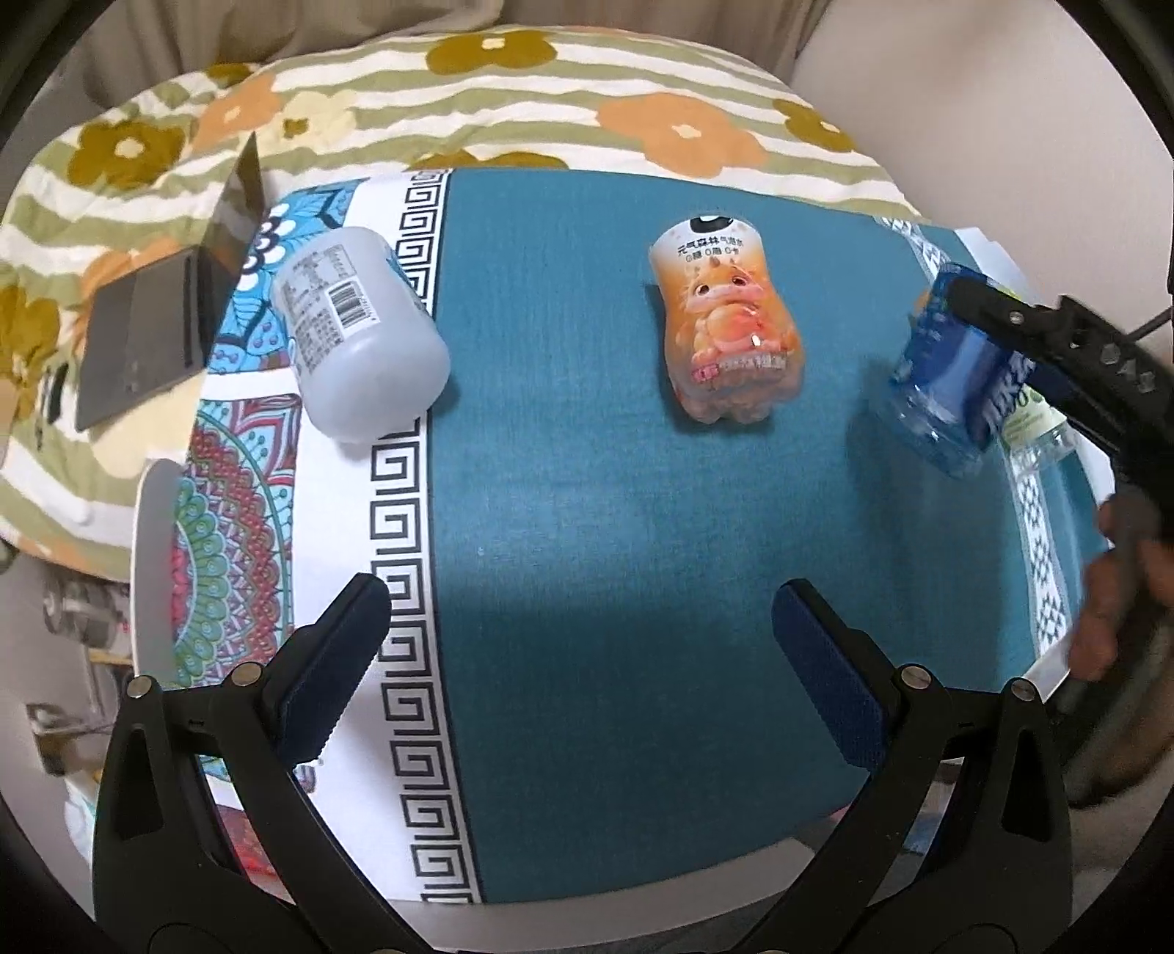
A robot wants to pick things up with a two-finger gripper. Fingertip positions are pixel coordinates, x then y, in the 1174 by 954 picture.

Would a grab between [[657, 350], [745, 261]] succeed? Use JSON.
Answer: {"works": false, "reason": "slips"}

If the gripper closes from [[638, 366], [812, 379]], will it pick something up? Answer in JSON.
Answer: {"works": true}

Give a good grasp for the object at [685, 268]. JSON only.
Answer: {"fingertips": [[628, 362], [814, 376]]}

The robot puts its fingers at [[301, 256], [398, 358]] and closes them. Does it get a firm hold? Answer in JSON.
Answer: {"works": false, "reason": "finger_hits_object"}

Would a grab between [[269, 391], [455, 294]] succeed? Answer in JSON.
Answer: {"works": true}

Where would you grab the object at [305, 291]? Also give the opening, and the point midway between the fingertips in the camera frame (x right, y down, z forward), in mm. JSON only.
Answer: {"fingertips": [[277, 382], [440, 294]], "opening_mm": 78, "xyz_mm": [-92, -46, 163]}

